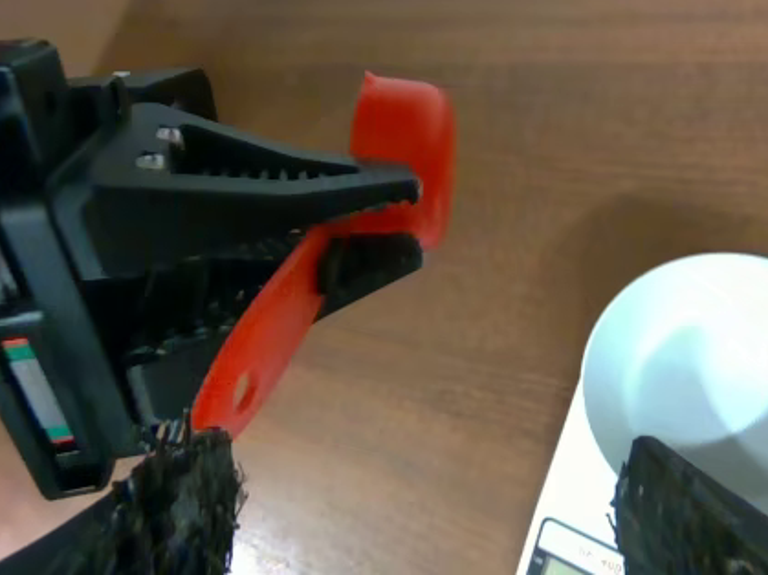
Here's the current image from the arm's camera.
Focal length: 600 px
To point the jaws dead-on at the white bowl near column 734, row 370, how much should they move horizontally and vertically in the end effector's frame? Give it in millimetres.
146 mm to the right / 105 mm down.
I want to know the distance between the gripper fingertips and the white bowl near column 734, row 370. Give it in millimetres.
Around 245 mm.
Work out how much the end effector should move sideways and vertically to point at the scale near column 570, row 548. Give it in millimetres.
72 mm to the right / 205 mm down.
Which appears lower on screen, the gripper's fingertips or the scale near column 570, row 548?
The scale near column 570, row 548.
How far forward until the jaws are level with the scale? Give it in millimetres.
Around 146 mm.
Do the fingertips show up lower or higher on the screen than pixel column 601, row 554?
Higher.
